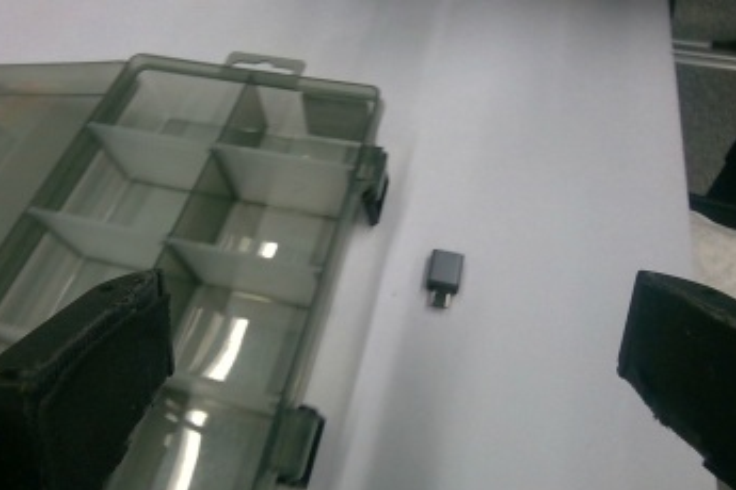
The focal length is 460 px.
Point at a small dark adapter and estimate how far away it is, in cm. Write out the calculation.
Position in the image: (446, 260)
Endpoints: (438, 307), (447, 253)
Apparent size = sqrt((447 - 438)^2 + (307 - 253)^2) = 55 px
Real size: about 2.5 cm
Distance = focal length * real size / apparent size = 460 * 2.5 / 55 = 20.9 cm
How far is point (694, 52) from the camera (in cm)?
119.7
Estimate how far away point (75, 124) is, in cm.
25.8
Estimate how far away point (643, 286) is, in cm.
8.3
